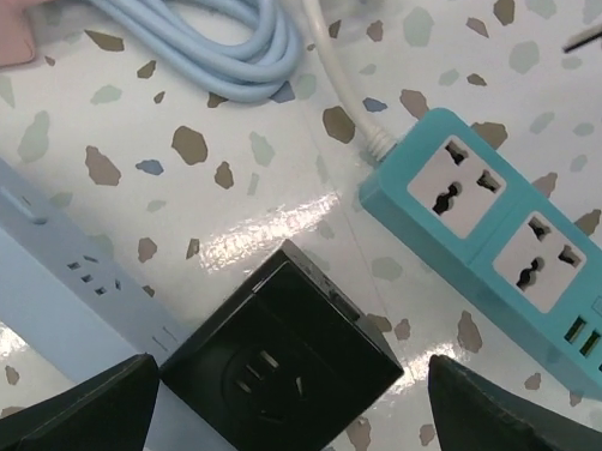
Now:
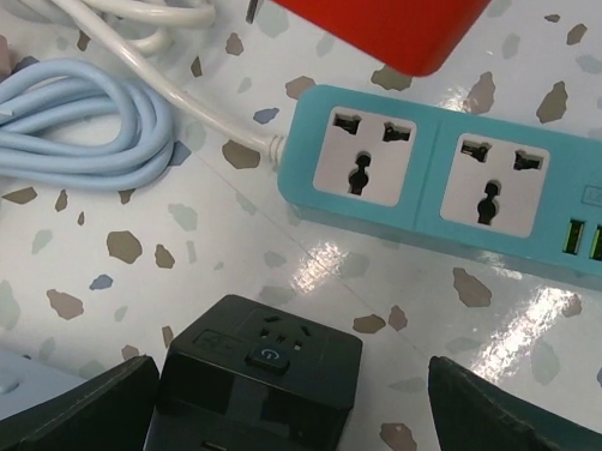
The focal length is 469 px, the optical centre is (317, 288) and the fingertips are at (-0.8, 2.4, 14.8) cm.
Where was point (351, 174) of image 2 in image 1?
[441, 195]
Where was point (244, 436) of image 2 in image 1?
[299, 359]
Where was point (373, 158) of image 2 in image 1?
[462, 192]
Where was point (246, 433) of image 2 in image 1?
[303, 358]
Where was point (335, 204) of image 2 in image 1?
[417, 212]
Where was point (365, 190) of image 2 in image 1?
[445, 214]
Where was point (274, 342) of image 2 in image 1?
[338, 293]
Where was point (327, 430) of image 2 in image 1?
[373, 383]
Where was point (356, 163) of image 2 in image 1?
[448, 189]
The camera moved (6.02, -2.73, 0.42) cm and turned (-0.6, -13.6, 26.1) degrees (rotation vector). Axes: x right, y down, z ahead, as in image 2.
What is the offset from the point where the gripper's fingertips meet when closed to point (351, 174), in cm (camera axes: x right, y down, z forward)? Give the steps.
Same point in image 1: (441, 195)
Lens distortion: small
Corrected for the turn = (441, 195) rotated by (0.6, 13.6, -26.1) degrees = (505, 107)
Shift in x = 505 - 351 = 154 px
Pixels from centre = 505 - 317 = 188 px
Depth = (focal length · move right - pixels from centre · move ahead) / shift = (469 · 6.02 - 188 · 0.42) / 154 = (2823.38 - 78.96) / 154 = 2744.42 / 154 = 17.8 cm
Right of the camera = (x - centre x) · depth / focal length = (351 - 317) · 17.8 / 469 = 1.3 cm
Down from the camera = (y - centre y) · depth / focal length = (174 - 288) · 17.8 / 469 = -4.3 cm
Offset = (right, down, depth) - fingertips = (1.3, -4.3, 17.8) - (-0.8, 2.4, 14.8) = (2.1, -6.7, 3.0) cm
Between the fingers? no
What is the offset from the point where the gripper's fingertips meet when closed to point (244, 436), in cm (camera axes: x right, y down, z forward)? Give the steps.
Same point in image 1: (299, 359)
Lens distortion: small
Corrected for the turn = (299, 359) rotated by (0.6, 13.6, -26.1) degrees = (441, 331)
Shift in x = 441 - 244 = 197 px
Pixels from centre = 441 - 317 = 124 px
Depth = (focal length · move right - pixels from centre · move ahead) / shift = (469 · 6.02 - 124 · 0.42) / 197 = (2823.38 - 52.08) / 197 = 2771.3 / 197 = 14.1 cm
Right of the camera = (x - centre x) · depth / focal length = (244 - 317) · 14.1 / 469 = -2.2 cm
Down from the camera = (y - centre y) · depth / focal length = (436 - 288) · 14.1 / 469 = 4.4 cm
Offset = (right, down, depth) - fingertips = (-2.2, 4.4, 14.1) - (-0.8, 2.4, 14.8) = (-1.4, 2.0, -0.7) cm
Between the fingers? yes
